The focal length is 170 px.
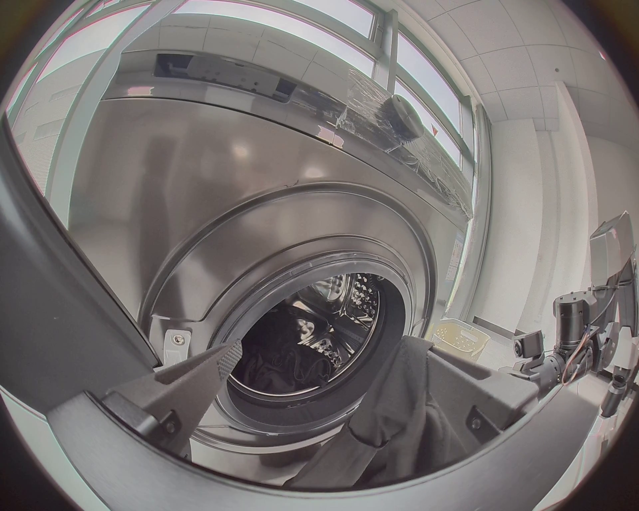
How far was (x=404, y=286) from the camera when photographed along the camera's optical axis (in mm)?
239

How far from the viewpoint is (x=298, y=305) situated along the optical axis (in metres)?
0.508

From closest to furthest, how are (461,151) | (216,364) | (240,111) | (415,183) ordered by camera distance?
1. (216,364)
2. (240,111)
3. (415,183)
4. (461,151)

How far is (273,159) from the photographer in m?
0.121

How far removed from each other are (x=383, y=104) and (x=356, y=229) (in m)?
0.152

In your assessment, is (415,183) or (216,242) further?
(415,183)

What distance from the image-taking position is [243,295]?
14.0 cm

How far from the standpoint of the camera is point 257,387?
31.1 cm

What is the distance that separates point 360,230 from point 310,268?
0.233ft

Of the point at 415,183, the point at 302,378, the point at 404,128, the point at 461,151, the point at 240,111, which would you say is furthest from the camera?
the point at 461,151

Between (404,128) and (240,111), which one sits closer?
(240,111)

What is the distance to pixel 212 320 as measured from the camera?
0.132 m

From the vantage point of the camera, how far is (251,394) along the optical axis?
23.1cm

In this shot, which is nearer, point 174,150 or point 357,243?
point 174,150

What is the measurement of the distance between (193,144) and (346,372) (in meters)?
0.444

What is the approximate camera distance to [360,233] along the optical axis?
0.187 metres

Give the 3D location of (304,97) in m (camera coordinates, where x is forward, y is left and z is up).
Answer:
(0.113, 0.012, 0.132)

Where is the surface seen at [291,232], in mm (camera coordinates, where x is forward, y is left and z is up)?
(150, 23, 20)

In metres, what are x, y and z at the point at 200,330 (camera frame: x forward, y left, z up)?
(0.128, 0.105, -0.067)

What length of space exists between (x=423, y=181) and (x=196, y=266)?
27.3cm

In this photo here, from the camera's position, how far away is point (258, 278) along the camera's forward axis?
14.4cm

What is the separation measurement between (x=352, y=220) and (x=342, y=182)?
1.59 inches
